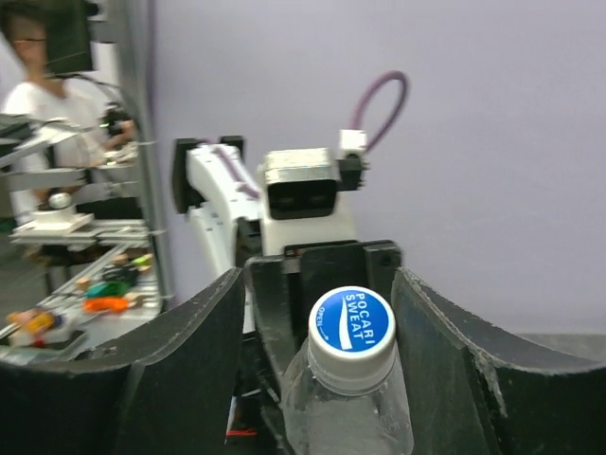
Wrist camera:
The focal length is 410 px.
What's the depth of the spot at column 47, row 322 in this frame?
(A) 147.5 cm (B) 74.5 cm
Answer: (B) 74.5 cm
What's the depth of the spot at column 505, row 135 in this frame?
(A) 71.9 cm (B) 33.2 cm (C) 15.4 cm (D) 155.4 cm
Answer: (A) 71.9 cm
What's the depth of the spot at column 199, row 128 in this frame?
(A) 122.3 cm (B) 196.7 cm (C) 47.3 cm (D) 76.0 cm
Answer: (D) 76.0 cm
